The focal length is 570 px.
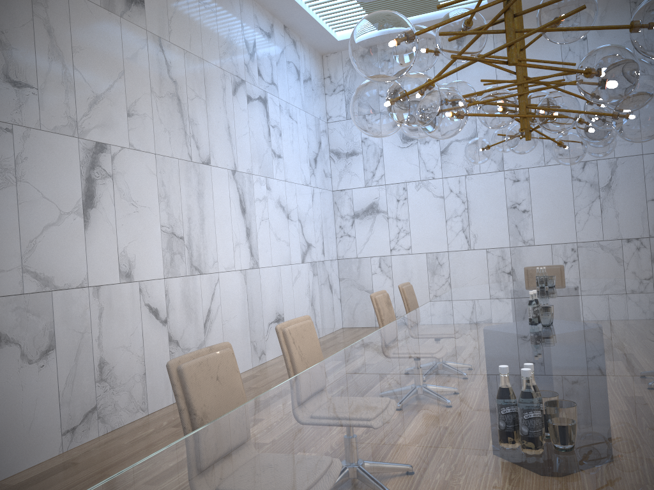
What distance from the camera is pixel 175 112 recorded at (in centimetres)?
603

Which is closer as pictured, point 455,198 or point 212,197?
point 212,197

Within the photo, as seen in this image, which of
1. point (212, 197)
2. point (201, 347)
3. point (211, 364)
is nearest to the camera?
point (211, 364)

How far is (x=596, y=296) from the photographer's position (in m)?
4.84

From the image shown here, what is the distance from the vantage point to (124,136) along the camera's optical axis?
207 inches

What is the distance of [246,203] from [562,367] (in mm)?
5455

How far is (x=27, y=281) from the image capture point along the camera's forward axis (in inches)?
164

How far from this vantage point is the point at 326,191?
32.9 ft

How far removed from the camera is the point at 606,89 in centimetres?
269

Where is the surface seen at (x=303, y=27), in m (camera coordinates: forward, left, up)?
(9.01, 0.38, 3.47)

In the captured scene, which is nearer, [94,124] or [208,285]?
[94,124]

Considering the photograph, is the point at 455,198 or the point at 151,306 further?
the point at 455,198

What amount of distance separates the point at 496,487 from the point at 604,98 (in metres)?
2.16

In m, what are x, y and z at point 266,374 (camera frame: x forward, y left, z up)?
(6.73, 0.72, -1.54)

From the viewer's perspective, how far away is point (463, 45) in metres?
3.01

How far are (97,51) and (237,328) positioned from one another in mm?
3437

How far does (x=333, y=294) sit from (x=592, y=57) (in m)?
7.55

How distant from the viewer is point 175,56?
6114 millimetres

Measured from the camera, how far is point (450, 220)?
9.56 meters

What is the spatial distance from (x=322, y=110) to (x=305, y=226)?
241cm

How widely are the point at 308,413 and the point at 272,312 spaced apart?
5.86 metres

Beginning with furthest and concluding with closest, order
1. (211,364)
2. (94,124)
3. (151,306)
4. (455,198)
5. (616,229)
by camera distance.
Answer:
(455,198)
(616,229)
(151,306)
(94,124)
(211,364)

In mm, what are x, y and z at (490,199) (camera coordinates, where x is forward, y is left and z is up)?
(9316, -2695, 751)
